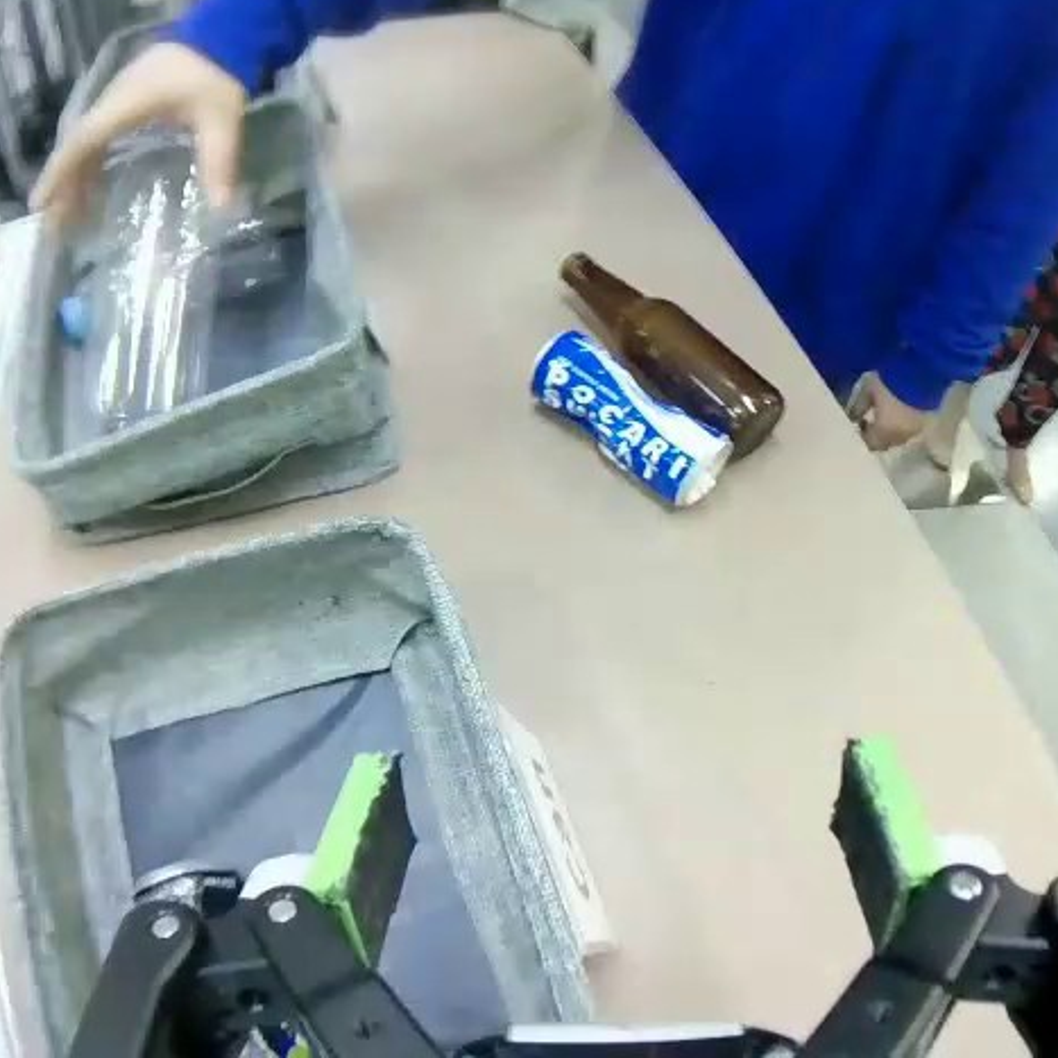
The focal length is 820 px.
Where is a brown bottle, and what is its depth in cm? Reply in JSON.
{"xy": [669, 354], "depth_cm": 51.0}
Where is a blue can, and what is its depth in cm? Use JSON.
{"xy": [649, 436], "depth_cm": 47.3}
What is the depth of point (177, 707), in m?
0.377
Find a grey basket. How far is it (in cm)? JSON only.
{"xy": [227, 628], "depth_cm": 38.8}
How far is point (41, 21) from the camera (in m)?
1.548
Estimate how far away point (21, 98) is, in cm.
166.3
